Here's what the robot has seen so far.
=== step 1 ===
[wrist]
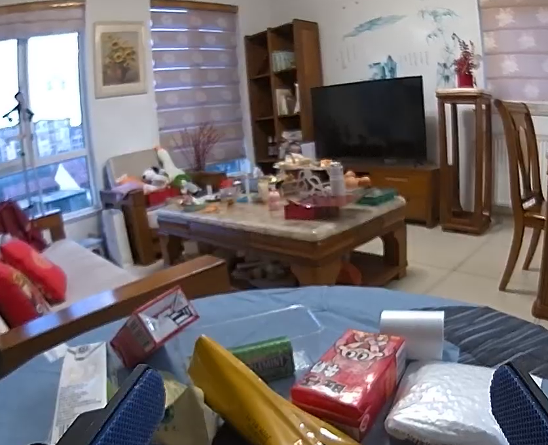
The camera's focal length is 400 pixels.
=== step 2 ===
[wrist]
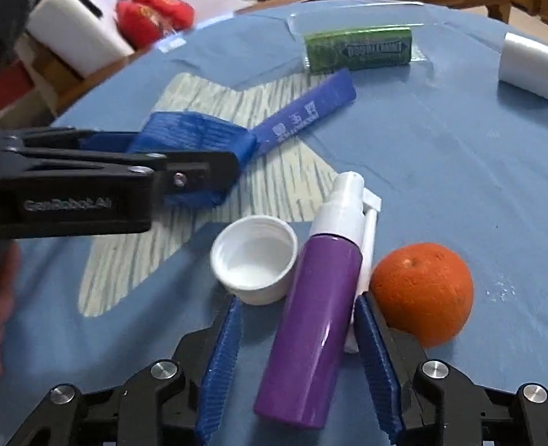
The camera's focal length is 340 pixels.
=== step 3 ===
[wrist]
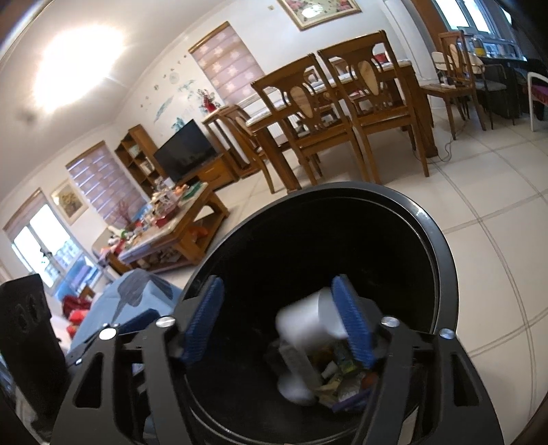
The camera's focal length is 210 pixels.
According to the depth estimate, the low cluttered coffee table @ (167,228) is one hundred sixty-eight centimetres from the camera.
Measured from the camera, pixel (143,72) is two hundred forty-seven centimetres away.
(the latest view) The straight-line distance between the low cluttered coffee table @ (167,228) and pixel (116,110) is three hundred seventy-two centimetres.
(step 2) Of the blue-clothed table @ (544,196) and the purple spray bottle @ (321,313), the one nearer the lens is the purple spray bottle.
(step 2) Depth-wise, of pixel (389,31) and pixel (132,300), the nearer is pixel (132,300).
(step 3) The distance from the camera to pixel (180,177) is three hundred fifty-six centimetres.
